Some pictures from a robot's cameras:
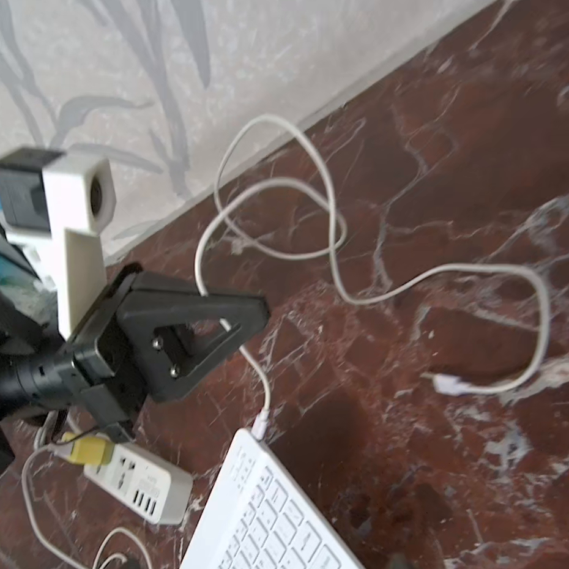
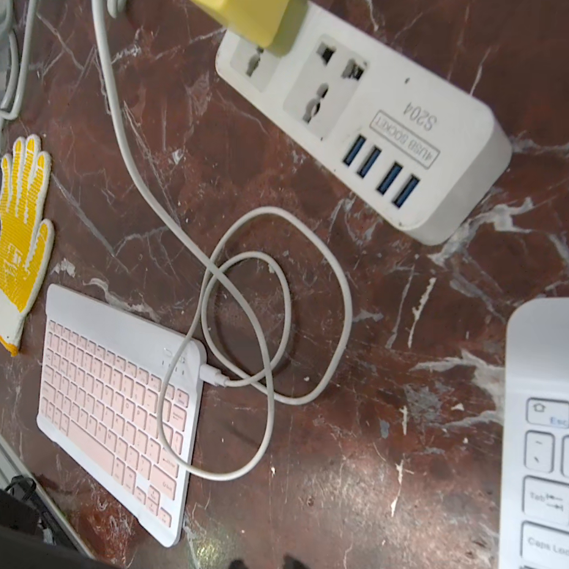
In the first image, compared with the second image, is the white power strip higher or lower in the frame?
Lower.
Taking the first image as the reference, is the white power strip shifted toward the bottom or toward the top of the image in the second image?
Toward the top.
